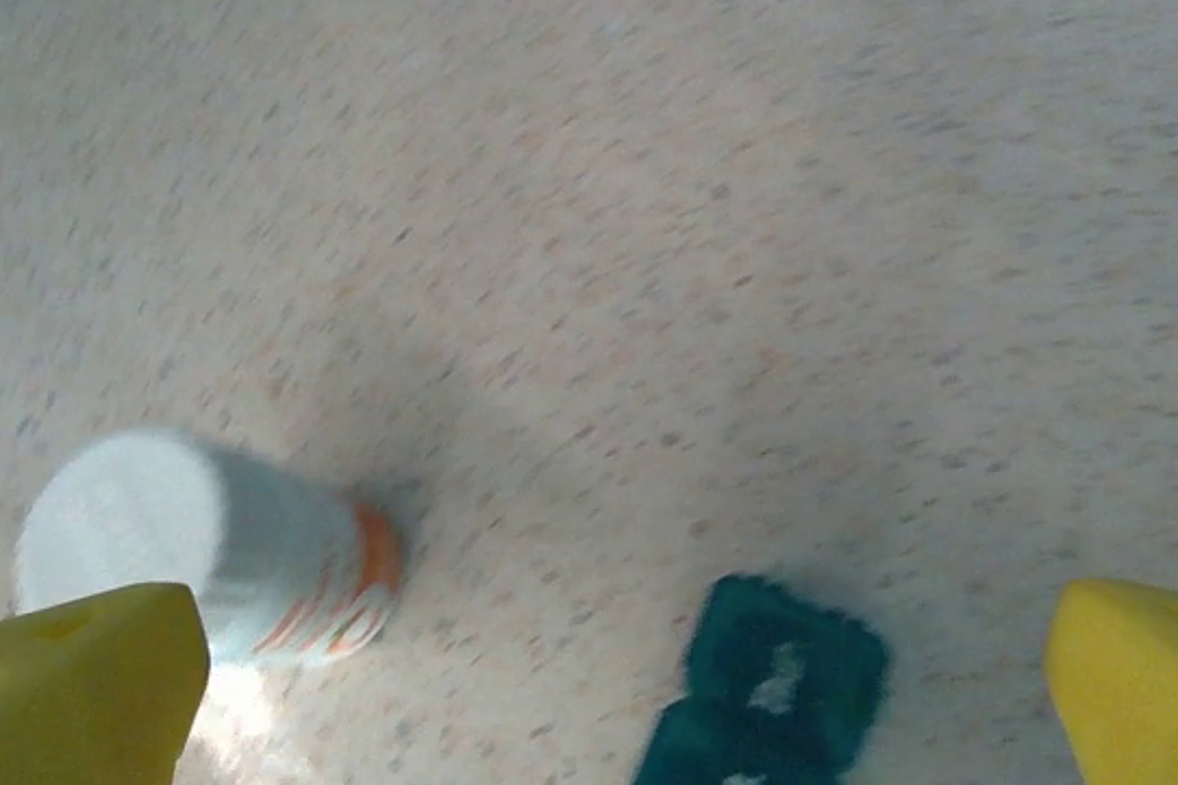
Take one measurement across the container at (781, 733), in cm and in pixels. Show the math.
Physical size ≈ 3.7 cm
Opposite edges: (682, 694), (852, 761)
Apparent size = sqrt((852 - 682)^2 + (761 - 694)^2) = 183 px
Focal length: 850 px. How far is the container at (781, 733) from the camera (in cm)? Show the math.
Depth = focal length * physical size / apparent size = 850 * 3.7 / 183 = 17.2 cm
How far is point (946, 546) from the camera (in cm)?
20.4
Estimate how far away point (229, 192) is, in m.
0.279
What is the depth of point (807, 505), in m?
0.213
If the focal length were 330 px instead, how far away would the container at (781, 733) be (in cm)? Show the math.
Depth = focal length * physical size / apparent size = 330 * 3.7 / 183 = 6.7 cm
